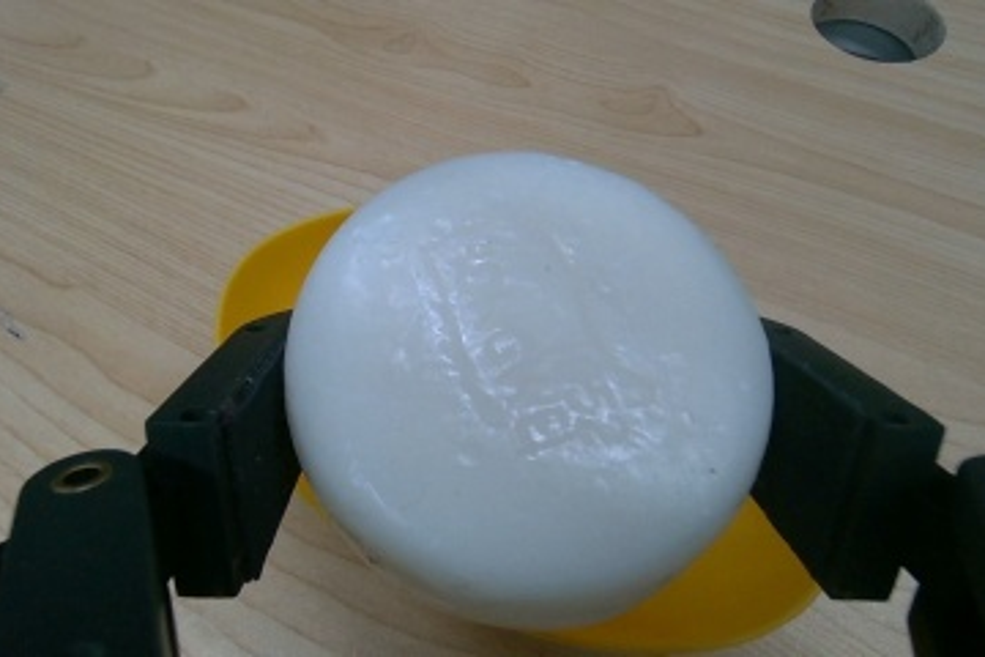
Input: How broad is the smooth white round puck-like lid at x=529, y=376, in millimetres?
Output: Best guess: 61 mm.
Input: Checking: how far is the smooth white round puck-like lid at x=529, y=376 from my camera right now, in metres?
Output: The smooth white round puck-like lid at x=529, y=376 sits about 0.072 m away.
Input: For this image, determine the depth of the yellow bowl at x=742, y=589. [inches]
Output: The camera is 3.5 in from the yellow bowl at x=742, y=589.
